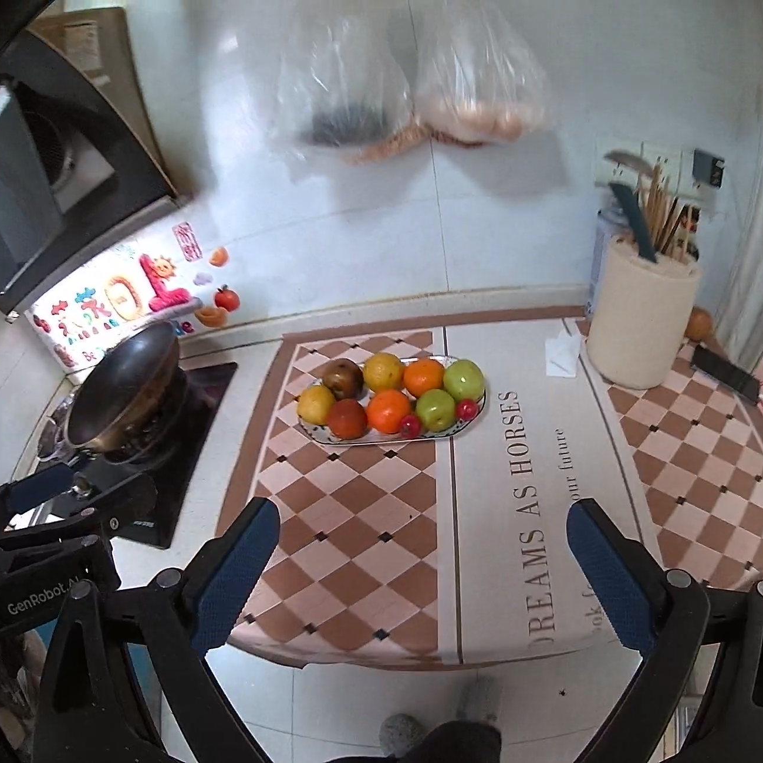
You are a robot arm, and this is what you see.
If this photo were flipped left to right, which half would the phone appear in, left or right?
left
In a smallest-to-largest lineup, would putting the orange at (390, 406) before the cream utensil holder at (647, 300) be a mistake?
no
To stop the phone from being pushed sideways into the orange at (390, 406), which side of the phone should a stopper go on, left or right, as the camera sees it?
left
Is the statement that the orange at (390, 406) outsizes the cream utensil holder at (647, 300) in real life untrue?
yes
